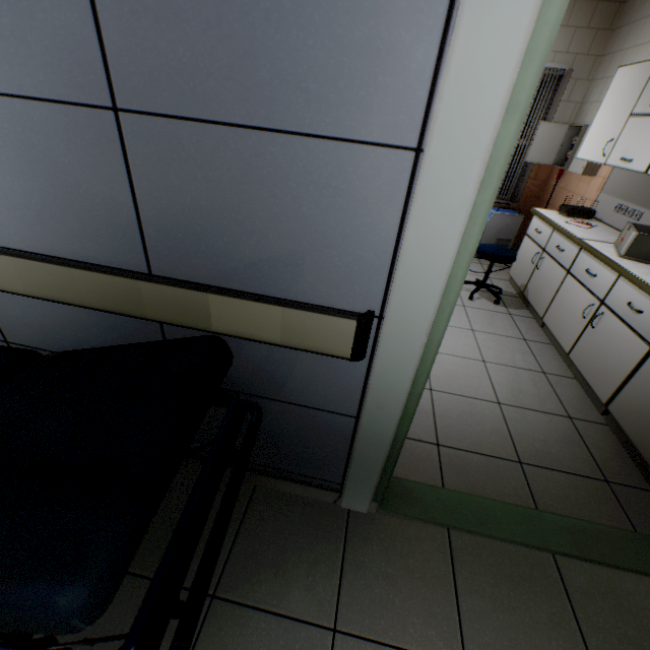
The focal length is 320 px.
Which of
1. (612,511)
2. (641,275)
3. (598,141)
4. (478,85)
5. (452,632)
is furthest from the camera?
(598,141)

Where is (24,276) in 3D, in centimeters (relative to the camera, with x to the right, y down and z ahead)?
(-110, -18, 119)

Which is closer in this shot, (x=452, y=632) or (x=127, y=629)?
(x=127, y=629)

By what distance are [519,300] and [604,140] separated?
171 centimetres

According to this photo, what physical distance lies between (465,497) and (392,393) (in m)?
1.01

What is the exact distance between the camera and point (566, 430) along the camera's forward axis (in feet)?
7.41

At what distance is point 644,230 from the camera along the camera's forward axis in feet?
8.78

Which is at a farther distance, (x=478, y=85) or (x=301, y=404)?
(x=301, y=404)

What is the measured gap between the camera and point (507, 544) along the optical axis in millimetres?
1593

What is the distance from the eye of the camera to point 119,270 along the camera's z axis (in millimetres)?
1120

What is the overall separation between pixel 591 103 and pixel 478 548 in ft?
17.9

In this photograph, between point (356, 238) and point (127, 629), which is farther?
point (127, 629)

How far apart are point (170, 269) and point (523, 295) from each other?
13.3ft

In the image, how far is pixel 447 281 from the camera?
96cm

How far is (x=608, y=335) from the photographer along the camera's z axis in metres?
2.42

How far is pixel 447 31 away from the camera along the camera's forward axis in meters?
0.68

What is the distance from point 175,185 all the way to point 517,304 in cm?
396

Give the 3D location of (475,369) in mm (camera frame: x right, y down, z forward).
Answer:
(1264, 370, 2725)

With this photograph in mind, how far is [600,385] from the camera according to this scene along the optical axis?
7.91 feet

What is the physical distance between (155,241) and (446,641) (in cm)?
184

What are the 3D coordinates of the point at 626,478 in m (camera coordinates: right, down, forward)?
(1.83, 0.94, 1.98)

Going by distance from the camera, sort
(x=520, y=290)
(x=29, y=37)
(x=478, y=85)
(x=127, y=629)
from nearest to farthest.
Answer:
(x=478, y=85) → (x=29, y=37) → (x=127, y=629) → (x=520, y=290)

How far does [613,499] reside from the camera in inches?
73.1
